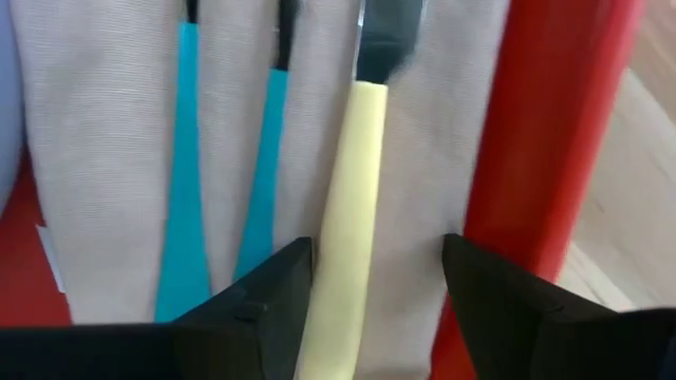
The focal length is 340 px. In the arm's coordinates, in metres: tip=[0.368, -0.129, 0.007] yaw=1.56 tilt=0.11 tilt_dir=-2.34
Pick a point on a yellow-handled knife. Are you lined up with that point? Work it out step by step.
Yellow-handled knife: pixel (349, 202)
Where the gripper would land: (378, 248)
Gap right in the image ≈ -0.009 m
Gap up in the image ≈ 0.018 m
Image right, in the arm's axes = (cos(yaw), sin(yaw)) = (cos(1.56), sin(1.56)) = (0.011, 1.000)
Image up, in the arm's axes = (-sin(yaw), cos(yaw)) = (-1.000, 0.011)
Move = gap right × image right + gap up × image up = -0.009 × (0.011, 1.000) + 0.018 × (-1.000, 0.011) = (-0.018, -0.009) m
Target = tip + move = (0.368, -0.129) + (-0.018, -0.009) = (0.350, -0.138) m
Length of the move = √((-0.018)² + (-0.009)²) = 0.02012 m
Lined up (within 0.02 m)? 0.02012 ≥ 0.02, so no
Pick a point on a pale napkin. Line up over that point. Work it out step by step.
Pale napkin: pixel (116, 158)
Where the gripper would land: (378, 248)
Gap right in the image ≈ -0.073 m
Gap up in the image ≈ 0.030 m
Image right, in the arm's axes = (cos(yaw), sin(yaw)) = (cos(1.56), sin(1.56)) = (0.011, 1.000)
Image up, in the arm's axes = (-sin(yaw), cos(yaw)) = (-1.000, 0.011)
Move = gap right × image right + gap up × image up = -0.073 × (0.011, 1.000) + 0.030 × (-1.000, 0.011) = (-0.031, -0.073) m
Target = tip + move = (0.368, -0.129) + (-0.031, -0.073) = (0.337, -0.202) m
Length of the move = √((-0.031)² + (-0.073)²) = 0.079 m
Already lined up (within 0.02 m)? 0.079 ≥ 0.02, so no
